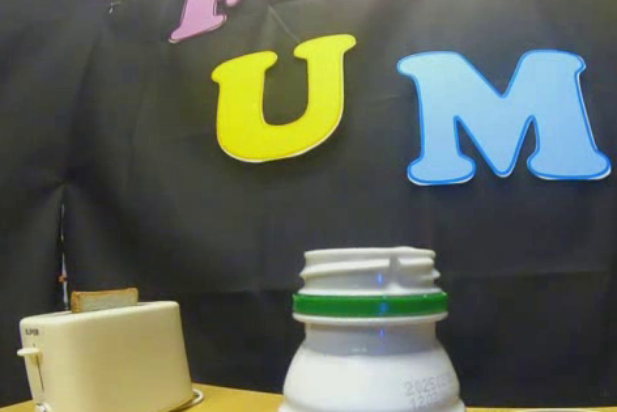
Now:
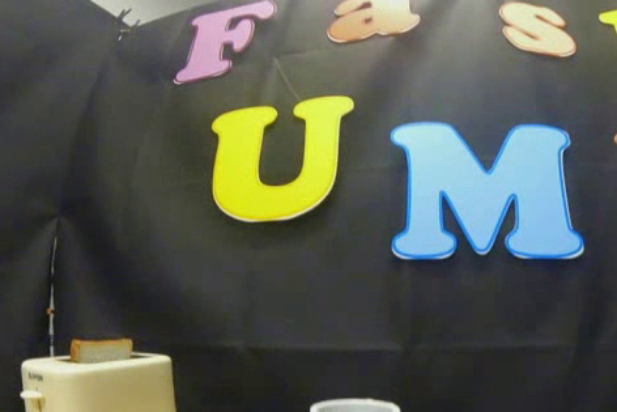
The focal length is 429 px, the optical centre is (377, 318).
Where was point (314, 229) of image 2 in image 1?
[325, 164]
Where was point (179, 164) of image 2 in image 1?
[182, 116]
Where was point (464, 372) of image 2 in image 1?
[495, 304]
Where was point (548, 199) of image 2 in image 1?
[569, 120]
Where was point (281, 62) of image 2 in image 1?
[277, 9]
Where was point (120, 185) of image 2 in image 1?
[123, 144]
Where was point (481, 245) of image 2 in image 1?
[502, 167]
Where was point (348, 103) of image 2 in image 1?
[350, 40]
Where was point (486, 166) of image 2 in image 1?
[501, 90]
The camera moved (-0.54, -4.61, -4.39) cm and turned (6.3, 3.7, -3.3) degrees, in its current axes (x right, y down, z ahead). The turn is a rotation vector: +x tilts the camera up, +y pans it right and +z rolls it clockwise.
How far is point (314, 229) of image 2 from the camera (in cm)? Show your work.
In image 1: (325, 164)
Lens distortion: too large to triangulate
Depth ≈ 74.5 cm
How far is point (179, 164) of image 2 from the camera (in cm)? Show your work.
In image 1: (182, 116)
Lens distortion: too large to triangulate
Depth ≈ 81.8 cm
